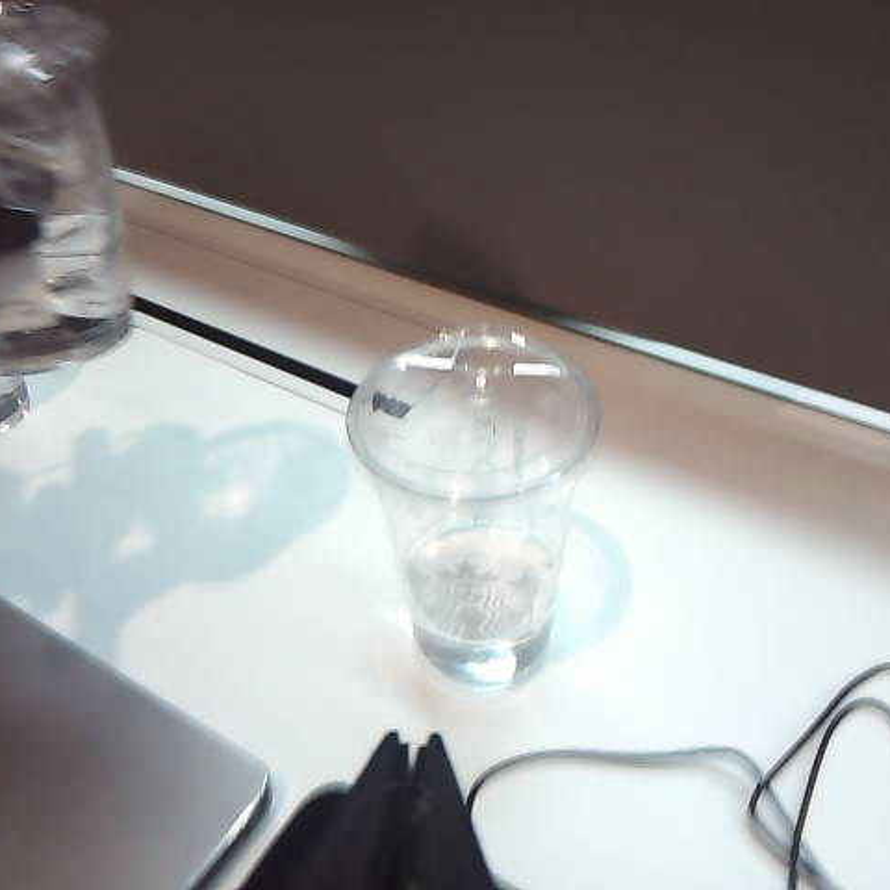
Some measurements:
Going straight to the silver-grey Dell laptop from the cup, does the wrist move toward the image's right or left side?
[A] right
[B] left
[B]
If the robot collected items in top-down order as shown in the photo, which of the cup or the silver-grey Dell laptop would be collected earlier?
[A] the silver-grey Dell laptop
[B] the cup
[B]
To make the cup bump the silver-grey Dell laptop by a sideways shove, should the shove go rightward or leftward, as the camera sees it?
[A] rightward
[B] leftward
[B]
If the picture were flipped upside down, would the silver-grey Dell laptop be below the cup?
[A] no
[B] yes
[A]
